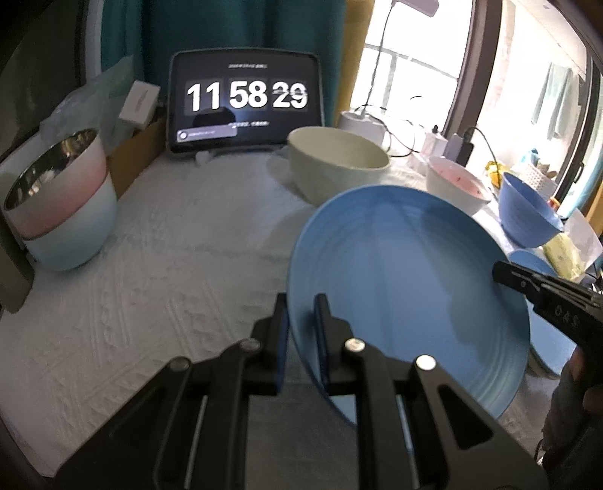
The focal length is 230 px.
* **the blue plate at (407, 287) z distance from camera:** 15.6 centimetres
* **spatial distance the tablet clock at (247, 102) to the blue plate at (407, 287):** 32.4 centimetres
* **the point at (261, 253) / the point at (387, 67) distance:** 201.8 centimetres
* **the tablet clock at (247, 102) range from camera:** 29.7 centimetres
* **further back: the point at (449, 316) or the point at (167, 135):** the point at (167, 135)
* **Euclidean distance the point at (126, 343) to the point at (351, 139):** 32.6 centimetres
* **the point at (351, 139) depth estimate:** 27.9 centimetres
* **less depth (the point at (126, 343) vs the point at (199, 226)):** the point at (126, 343)
